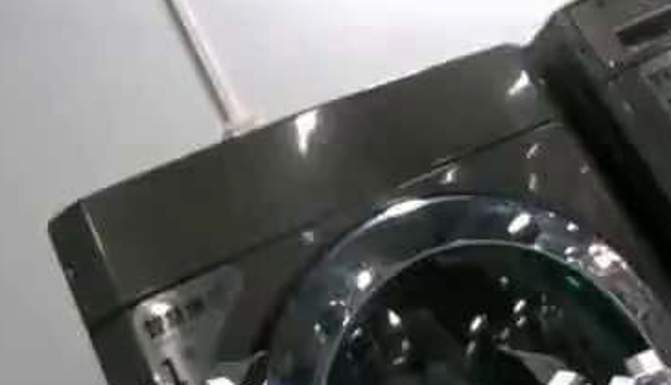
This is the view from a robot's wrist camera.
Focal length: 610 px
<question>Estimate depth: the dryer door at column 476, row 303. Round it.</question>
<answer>Its depth is about 69 centimeters.</answer>
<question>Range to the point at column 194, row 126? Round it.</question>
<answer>Depth: 166 centimeters.</answer>
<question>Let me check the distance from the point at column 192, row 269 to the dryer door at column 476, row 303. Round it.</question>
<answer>I get 32 centimeters.</answer>
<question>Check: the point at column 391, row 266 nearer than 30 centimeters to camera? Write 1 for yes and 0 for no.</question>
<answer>0</answer>
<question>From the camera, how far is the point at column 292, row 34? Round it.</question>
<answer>The depth is 183 centimeters.</answer>
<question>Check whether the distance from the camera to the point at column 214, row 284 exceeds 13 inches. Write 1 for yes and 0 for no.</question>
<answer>1</answer>
